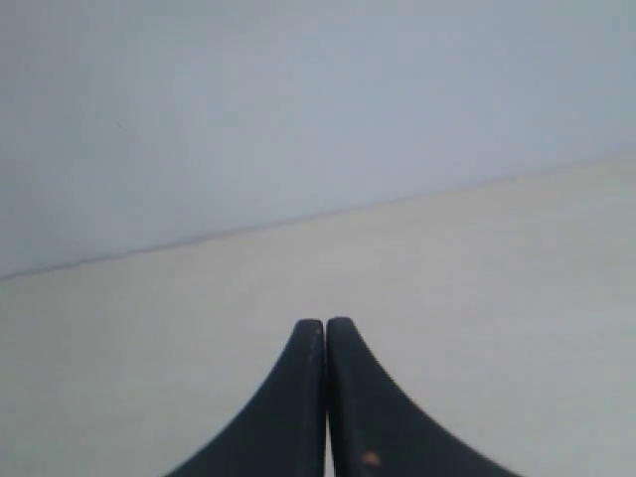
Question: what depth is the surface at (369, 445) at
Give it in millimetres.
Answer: 67 millimetres

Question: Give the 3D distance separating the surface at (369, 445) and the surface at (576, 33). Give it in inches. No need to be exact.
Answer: 18 inches

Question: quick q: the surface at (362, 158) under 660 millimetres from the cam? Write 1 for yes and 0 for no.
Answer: 1

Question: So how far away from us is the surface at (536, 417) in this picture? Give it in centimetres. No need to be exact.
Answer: 38 centimetres

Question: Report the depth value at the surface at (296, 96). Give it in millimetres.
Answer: 450 millimetres

